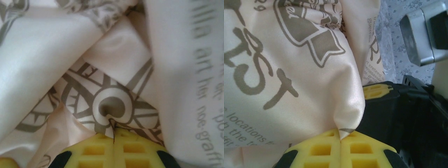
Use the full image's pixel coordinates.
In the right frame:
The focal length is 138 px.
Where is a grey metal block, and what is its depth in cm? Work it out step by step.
Position in the image: (421, 35)
Edge pixels: (421, 8), (436, 62)
Size in pixels = √((436 - 421)² + (62 - 8)²) = 56 px
Physical size ≈ 3.8 cm
Distance = focal length × physical size / size in pixels = 138 × 3.8 / 56 = 9.4 cm
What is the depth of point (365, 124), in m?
0.109
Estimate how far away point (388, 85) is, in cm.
13.3
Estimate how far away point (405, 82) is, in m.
0.149
